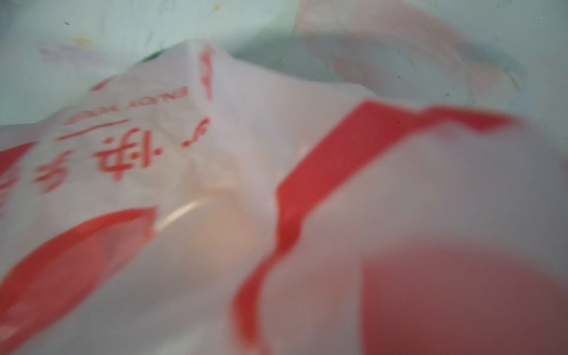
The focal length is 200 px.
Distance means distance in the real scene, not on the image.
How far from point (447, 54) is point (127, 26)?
0.28m

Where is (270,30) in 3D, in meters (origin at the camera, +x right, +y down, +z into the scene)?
(-0.015, -0.123, 0.169)

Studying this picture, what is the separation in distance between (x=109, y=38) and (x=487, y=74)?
324 mm

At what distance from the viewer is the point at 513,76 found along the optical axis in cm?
14.9

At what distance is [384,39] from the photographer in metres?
0.16

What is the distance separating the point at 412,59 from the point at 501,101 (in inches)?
2.76

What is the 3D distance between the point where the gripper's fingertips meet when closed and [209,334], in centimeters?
4.6

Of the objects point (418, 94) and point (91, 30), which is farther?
point (91, 30)

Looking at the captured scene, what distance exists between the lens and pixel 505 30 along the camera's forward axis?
0.15 metres

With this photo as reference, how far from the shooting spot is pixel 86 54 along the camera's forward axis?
189mm

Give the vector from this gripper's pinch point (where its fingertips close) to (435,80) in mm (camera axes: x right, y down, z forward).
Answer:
(114, -126, 60)

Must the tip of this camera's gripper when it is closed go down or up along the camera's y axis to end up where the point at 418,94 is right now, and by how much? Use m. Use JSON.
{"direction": "up", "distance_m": 0.116}

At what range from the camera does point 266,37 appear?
169 mm

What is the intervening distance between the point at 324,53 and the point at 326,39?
0.01 metres

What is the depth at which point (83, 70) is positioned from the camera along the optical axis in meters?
0.19

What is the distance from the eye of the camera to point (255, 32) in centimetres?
17.0

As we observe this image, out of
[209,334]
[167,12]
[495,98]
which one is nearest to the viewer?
[209,334]

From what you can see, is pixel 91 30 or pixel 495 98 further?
pixel 91 30

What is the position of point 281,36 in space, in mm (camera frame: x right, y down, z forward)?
(-6, -117, 168)

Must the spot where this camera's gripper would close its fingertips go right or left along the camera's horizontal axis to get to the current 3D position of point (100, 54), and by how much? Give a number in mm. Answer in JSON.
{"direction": "left", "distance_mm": 176}

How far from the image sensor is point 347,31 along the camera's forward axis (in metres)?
0.16

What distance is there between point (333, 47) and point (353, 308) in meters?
0.18

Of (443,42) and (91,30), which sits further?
(91,30)

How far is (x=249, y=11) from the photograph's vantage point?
0.17m

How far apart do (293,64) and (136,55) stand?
145 mm

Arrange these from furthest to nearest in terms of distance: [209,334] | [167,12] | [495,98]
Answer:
[167,12]
[495,98]
[209,334]

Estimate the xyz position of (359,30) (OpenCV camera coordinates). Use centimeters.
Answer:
(5.7, -11.8, 16.2)
